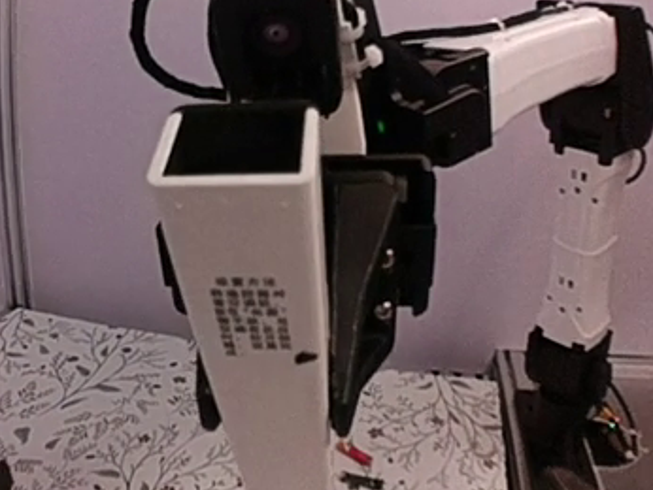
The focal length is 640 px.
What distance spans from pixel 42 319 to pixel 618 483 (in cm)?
78.2

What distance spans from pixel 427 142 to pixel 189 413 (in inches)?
19.76

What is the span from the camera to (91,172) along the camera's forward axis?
876 millimetres

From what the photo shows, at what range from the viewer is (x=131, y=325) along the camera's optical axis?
3.108 ft

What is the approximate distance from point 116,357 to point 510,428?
0.495 metres

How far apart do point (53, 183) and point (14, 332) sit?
0.750 feet

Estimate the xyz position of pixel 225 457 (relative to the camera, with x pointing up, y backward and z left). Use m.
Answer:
(-0.219, -0.632, 0.100)

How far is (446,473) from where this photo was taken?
0.626m

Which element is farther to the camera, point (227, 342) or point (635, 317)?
point (635, 317)

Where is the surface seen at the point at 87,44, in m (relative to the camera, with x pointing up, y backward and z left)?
(0.275, -0.815, 0.329)

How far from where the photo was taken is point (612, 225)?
0.553 meters

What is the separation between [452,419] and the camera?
0.720 metres

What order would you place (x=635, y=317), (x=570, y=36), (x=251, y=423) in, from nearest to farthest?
(x=251, y=423), (x=570, y=36), (x=635, y=317)

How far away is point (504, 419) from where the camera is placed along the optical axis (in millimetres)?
724

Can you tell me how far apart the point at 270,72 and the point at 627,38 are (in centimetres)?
37.1

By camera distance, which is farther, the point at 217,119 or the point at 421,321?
the point at 421,321

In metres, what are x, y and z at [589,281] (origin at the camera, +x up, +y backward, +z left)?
(-0.037, -0.570, -0.246)

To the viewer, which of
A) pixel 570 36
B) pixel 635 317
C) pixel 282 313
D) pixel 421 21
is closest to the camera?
pixel 282 313

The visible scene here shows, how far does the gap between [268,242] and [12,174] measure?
35.43 inches

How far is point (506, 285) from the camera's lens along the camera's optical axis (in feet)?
2.788

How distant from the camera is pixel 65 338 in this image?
833mm

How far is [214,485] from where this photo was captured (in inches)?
23.23

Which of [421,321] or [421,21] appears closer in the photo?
[421,21]
